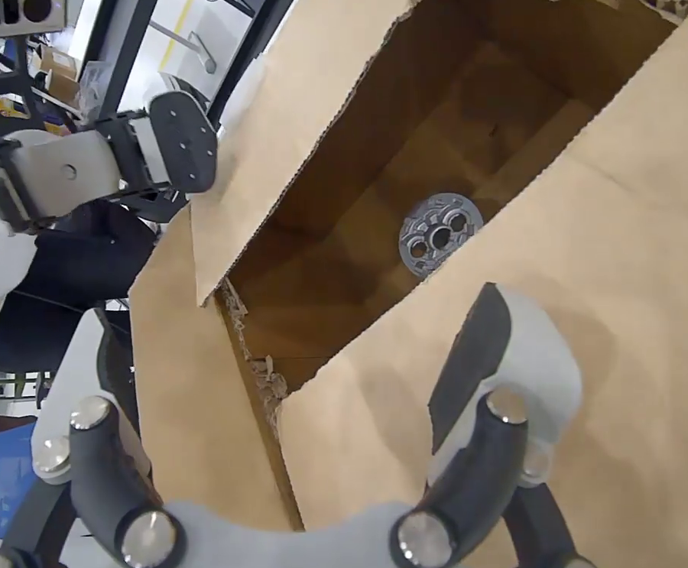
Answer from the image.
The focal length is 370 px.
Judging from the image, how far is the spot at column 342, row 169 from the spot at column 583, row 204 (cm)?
Approximately 24.0 cm.

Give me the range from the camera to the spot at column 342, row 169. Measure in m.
The spot at column 342, row 169 sits about 0.326 m away.

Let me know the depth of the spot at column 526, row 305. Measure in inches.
Its depth is about 3.6 in.

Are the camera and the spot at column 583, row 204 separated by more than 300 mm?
no

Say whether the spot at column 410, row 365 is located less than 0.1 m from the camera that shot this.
no

